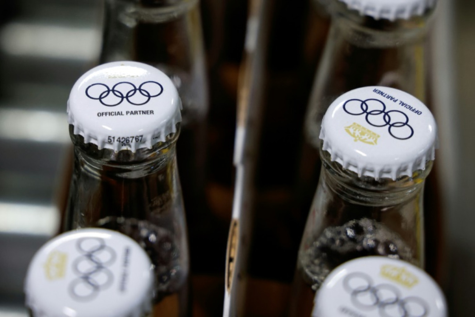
Depth to the bottle neck at (371, 186), please. [cm] A rough figure will do. Tell me briefly.
=> Estimated at 24 cm.
Which one is more in the foreground, the spot at (128, 110) or the spot at (436, 260)? Tell me briefly.
=> Closer: the spot at (128, 110)
Estimate the camera's range to the white bottle cap at (379, 133). [cm] A rough figure will do. Answer in a sentence.
=> It's 23 cm away.
Estimate depth: the spot at (146, 123). [cm] A rough figure will do. Answer in a sentence.
=> It's roughly 23 cm from the lens.
In this picture, how far from the camera is the spot at (107, 205), in cm? A rough figure will do. Tell me briefly.
=> Maybe 25 cm.
The bottle neck at (371, 186) from the spot at (107, 205), distance, in cm? A rough figure will do. Tell me briefly.
=> Estimated: 8 cm.
I'm wondering how far the white bottle cap at (379, 133) is from the spot at (146, 123). [cm] A rough figure will do. Tell me briefly.
=> Looks like 6 cm.
